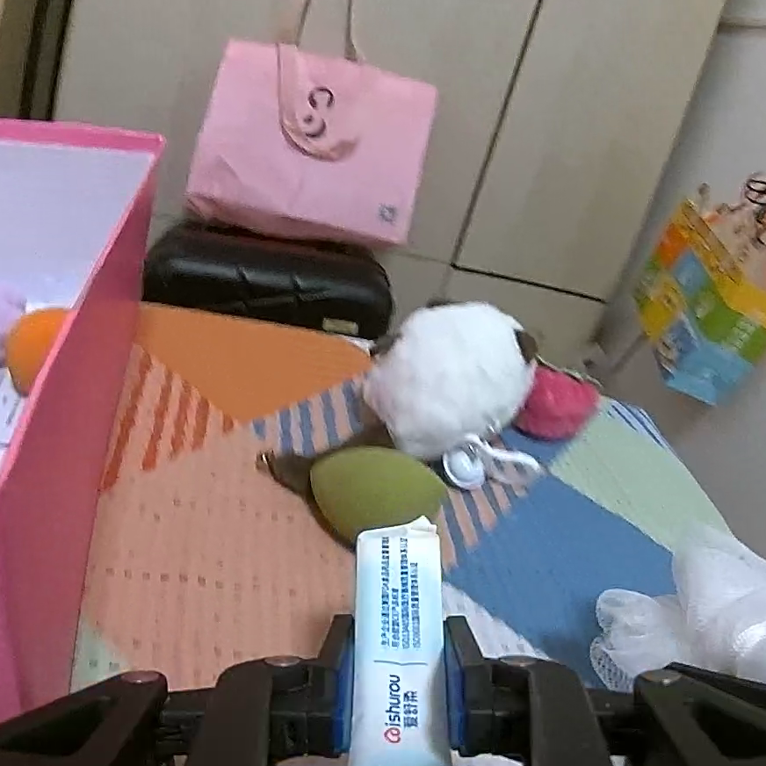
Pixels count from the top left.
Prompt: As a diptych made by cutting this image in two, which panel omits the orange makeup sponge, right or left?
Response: Right

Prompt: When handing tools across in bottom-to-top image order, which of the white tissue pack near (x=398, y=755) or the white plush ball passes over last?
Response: The white plush ball

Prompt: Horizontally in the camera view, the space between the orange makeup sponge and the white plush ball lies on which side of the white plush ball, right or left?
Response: Left

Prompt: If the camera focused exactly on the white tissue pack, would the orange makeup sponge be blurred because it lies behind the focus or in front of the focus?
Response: Behind the focus

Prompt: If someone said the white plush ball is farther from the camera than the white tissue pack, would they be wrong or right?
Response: Right

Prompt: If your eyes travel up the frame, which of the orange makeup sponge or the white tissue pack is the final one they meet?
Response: The orange makeup sponge

